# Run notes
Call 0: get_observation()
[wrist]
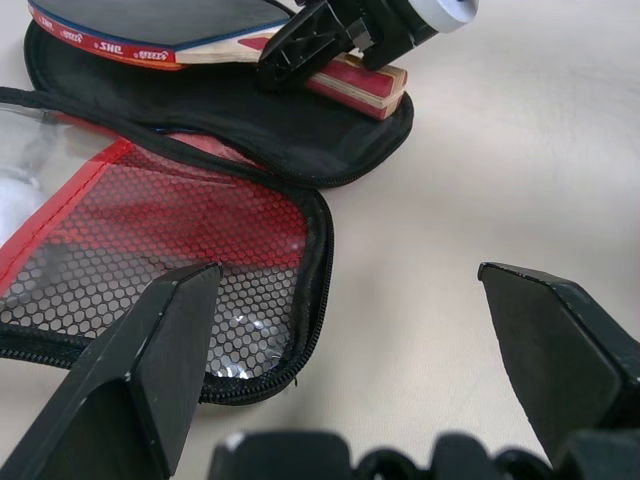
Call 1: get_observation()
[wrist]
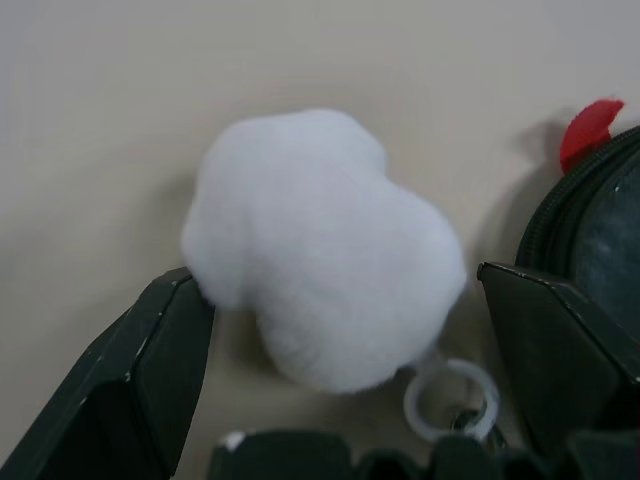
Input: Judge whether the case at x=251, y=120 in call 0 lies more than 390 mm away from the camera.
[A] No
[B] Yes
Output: [A] No
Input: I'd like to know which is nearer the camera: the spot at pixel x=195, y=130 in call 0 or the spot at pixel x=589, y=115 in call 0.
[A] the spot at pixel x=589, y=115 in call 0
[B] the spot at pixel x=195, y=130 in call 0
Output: [B] the spot at pixel x=195, y=130 in call 0
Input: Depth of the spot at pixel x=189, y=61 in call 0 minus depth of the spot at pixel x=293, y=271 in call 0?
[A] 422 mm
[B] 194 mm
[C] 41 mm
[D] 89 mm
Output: [C] 41 mm
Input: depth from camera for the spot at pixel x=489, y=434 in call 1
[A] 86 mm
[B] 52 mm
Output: [A] 86 mm
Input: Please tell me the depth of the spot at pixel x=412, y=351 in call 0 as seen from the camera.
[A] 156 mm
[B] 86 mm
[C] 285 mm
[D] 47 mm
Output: [A] 156 mm
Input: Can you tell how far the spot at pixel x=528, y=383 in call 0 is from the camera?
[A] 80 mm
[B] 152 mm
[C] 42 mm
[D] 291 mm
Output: [A] 80 mm
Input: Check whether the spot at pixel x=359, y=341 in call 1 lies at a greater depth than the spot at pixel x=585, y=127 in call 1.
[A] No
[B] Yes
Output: [A] No
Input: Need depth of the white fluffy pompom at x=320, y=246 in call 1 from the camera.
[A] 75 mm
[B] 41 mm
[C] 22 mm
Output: [A] 75 mm
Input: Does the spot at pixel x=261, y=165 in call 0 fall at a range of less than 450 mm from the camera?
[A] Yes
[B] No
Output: [A] Yes
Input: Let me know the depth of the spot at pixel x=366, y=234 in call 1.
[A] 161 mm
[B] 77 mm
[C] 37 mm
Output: [B] 77 mm
